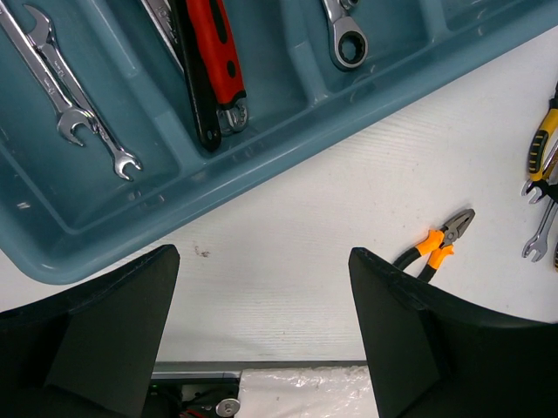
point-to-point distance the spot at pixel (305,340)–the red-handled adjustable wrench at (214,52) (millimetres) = 335
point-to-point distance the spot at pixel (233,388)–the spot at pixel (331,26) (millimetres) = 416
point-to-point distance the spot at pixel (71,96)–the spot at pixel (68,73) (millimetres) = 17
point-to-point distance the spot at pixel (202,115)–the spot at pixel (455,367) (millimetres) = 247
